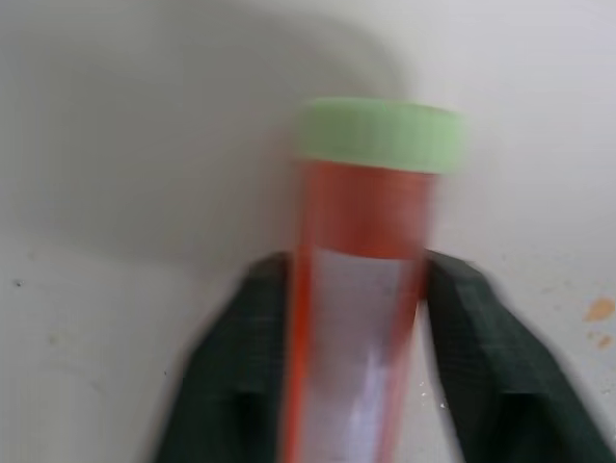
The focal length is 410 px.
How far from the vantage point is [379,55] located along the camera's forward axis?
95 mm

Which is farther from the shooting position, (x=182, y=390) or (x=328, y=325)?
(x=328, y=325)

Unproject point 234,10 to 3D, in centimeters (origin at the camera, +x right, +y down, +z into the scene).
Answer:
(-1.7, -5.0, 9.2)

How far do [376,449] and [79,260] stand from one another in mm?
90

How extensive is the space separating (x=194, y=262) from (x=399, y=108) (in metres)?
0.059

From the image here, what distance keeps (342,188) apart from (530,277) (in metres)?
0.069

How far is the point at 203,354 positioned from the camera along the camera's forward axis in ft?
0.230

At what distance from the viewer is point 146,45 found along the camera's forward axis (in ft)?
0.302

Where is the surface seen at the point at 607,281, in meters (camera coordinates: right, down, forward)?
(0.095, 0.016, 0.127)

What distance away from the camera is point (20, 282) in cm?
10.4

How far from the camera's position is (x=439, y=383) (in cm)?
8.6

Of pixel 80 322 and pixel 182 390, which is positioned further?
pixel 80 322

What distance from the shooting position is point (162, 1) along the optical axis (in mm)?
91

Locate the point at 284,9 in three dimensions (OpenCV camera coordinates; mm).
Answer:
(-5, -51, 93)

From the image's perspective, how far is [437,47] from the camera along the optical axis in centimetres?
9.7

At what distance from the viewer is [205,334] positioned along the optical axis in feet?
0.245

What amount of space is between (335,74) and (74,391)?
0.347 ft

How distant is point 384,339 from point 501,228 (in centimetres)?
4.4

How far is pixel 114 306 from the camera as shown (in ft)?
0.349

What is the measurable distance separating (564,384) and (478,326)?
1.5 centimetres

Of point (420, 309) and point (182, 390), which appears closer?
point (182, 390)
